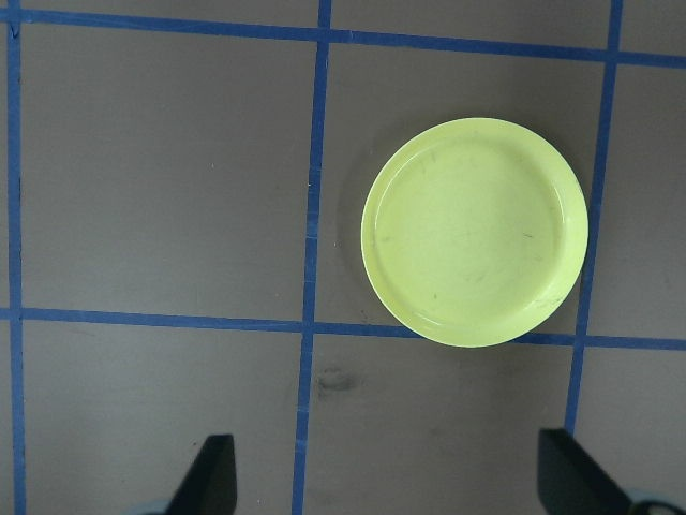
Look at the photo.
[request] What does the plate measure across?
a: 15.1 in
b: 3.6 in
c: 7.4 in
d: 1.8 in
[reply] c
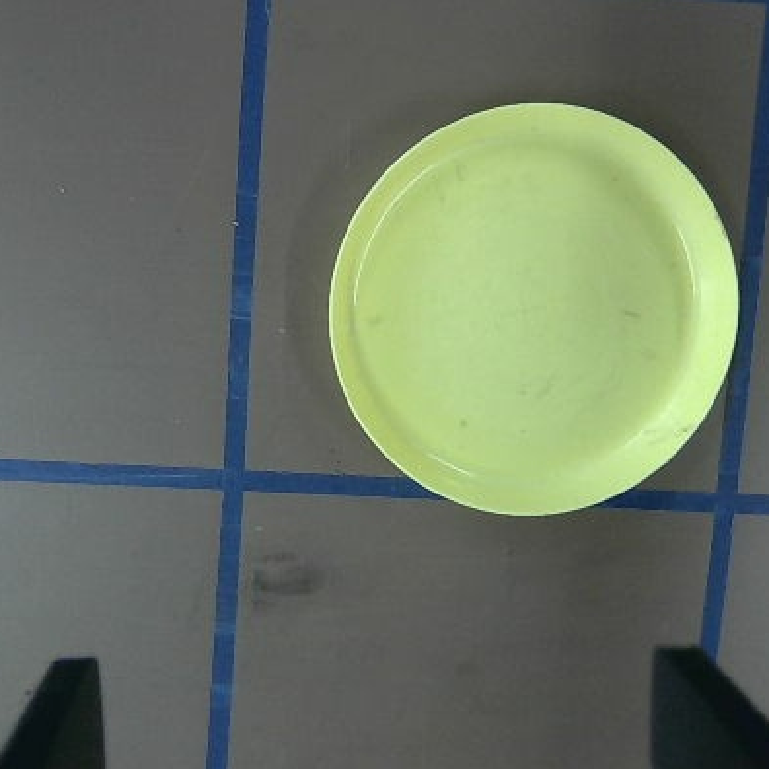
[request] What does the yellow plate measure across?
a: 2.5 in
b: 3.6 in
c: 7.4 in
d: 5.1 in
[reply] c
